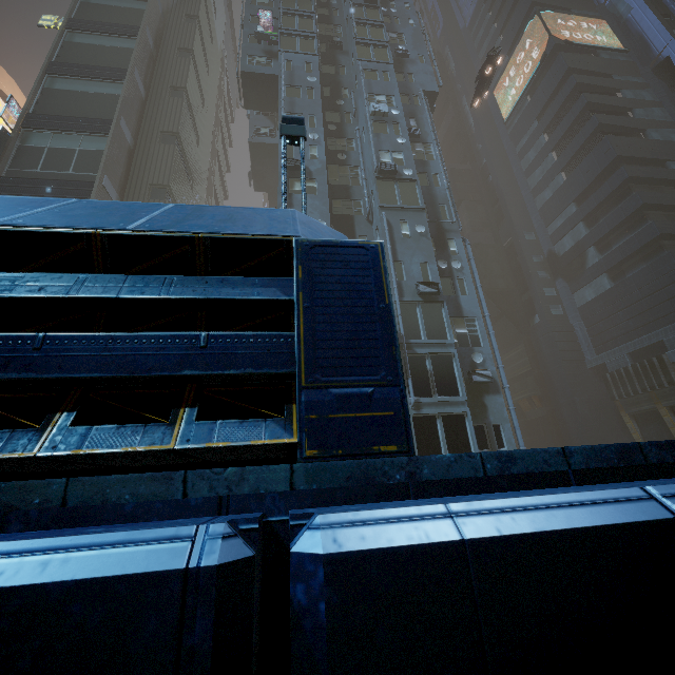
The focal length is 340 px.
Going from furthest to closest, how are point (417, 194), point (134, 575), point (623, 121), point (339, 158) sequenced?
point (623, 121) → point (339, 158) → point (417, 194) → point (134, 575)

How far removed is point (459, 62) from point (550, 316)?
39.9m

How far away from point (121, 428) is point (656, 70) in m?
52.5

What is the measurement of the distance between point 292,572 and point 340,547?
160mm

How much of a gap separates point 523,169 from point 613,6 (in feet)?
64.4

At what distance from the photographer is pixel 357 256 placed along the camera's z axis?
1870mm

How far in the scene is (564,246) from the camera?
3316 centimetres

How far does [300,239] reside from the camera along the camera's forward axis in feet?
6.12

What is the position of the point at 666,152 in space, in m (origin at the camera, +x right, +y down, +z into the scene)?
(27.99, -15.77, 28.75)

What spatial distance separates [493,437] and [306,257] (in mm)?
18359

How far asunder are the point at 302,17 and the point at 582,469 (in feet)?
125

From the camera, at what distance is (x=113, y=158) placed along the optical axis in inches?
926

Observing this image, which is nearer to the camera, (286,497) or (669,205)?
(286,497)

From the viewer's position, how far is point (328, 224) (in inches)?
769

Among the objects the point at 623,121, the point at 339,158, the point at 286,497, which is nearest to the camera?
the point at 286,497

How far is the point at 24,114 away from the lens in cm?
2317

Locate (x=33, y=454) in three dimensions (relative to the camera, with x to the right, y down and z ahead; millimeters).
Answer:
(-1159, 444, 1285)

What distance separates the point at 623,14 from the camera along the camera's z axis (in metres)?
36.3

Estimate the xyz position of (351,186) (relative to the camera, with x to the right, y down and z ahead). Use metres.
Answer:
(0.97, -10.34, 23.06)

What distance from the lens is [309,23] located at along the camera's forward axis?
27922 mm

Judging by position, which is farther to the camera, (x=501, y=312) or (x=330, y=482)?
(x=501, y=312)

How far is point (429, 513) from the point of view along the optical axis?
3.47 ft

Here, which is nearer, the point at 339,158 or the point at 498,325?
the point at 339,158
